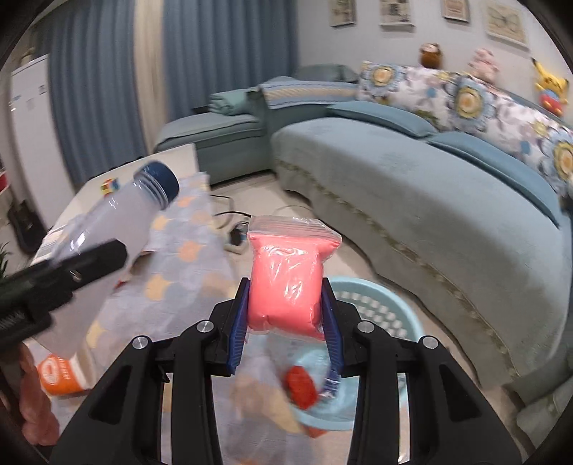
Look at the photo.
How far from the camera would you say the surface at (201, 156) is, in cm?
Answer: ~121.8 cm
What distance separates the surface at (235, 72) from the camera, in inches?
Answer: ~71.0 in
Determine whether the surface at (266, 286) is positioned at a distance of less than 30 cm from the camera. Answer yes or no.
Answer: yes
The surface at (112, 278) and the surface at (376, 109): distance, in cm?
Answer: ~124.3 cm
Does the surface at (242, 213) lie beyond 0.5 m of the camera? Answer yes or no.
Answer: yes
